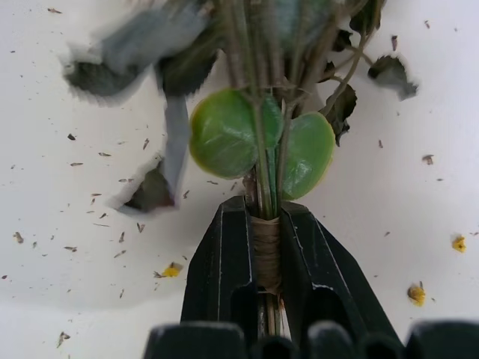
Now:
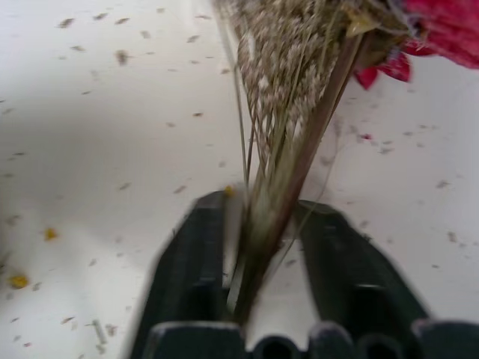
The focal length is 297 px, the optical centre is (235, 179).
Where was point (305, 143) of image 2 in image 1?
moved
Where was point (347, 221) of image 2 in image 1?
on the gripper
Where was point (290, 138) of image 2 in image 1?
moved
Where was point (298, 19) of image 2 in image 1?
out of view
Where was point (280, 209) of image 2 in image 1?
moved
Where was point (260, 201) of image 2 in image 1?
moved
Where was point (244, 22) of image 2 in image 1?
out of view
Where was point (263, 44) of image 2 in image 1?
out of view
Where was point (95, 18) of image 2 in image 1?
out of view
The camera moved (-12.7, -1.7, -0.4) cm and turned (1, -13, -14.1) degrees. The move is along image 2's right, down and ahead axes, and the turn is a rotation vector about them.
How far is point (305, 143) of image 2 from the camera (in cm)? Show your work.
Same point in image 1: it moved, so can't triangulate
Depth by eye ≈ 8.3 cm
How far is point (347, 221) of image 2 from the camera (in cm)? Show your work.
Same point in image 1: it moves with the camera, so can't triangulate
Depth by eye ≈ 8.1 cm
